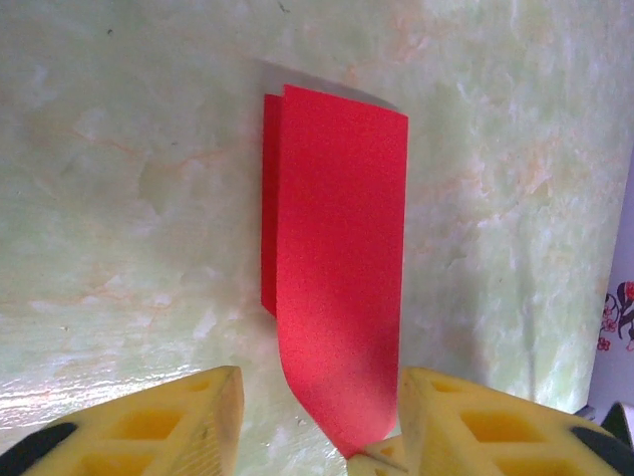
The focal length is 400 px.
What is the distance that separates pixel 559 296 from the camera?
0.46 m

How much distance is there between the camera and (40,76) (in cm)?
13.0

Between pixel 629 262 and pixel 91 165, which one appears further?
pixel 629 262

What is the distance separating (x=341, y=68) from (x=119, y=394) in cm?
18.7

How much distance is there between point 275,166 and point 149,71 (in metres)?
0.06

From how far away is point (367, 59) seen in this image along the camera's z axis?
22.0 centimetres

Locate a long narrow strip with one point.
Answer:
(336, 250)

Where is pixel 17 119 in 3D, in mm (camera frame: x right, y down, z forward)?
(-98, -39, 127)

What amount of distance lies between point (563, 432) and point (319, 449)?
204mm

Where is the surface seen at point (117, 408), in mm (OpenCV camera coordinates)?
(-36, 31, 70)

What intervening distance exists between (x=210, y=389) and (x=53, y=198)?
10.2 centimetres

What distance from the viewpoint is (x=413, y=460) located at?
0.08 metres

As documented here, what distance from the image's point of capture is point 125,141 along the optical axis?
0.15 metres

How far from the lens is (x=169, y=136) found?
15.8 cm

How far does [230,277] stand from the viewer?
0.18 meters

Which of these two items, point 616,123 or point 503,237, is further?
point 616,123

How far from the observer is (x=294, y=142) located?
0.568ft

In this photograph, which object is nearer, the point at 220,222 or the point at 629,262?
the point at 220,222
